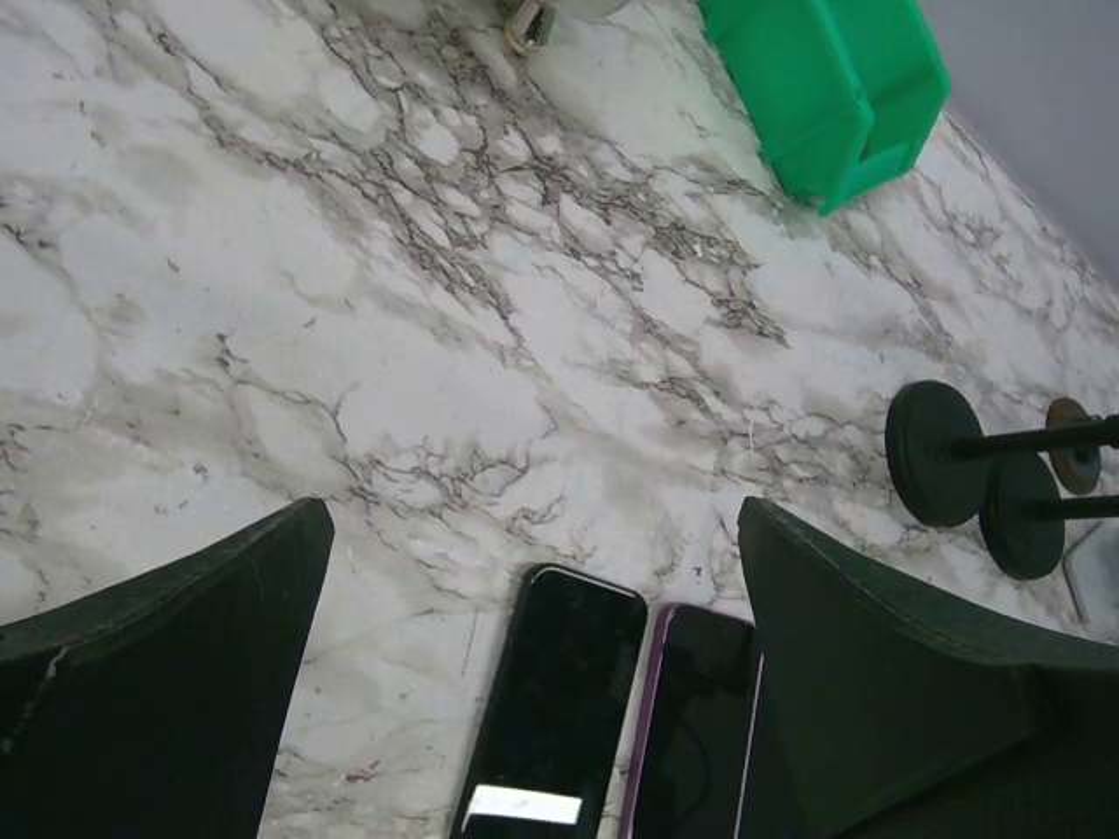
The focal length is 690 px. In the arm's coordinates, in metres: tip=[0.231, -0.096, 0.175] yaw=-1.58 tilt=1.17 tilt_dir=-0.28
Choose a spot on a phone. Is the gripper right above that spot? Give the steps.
Phone: pixel (542, 764)
Going straight down, the gripper lands at: (341, 546)
Offset right in the image ~ 0.095 m
Offset up in the image ~ -0.096 m
Image right, in the arm's axes = (cos(yaw), sin(yaw)) = (cos(-1.58), sin(-1.58)) = (-0.009, -1.000)
Image up, in the arm's axes = (-sin(yaw), cos(yaw)) = (1.000, -0.009)
Move = offset right * image right + offset up * image up = 0.095 * (-0.009, -1.000) + (-0.096) * (1.000, -0.009) = (-0.097, -0.094) m
Goal = tip + move = (0.231, -0.096) + (-0.097, -0.094) = (0.134, -0.190) m
Distance to move = sqrt((-0.097)**2 + (-0.094)**2) = 0.135 m
Lined up (within 0.02 m)? 0.135 >= 0.02, so no
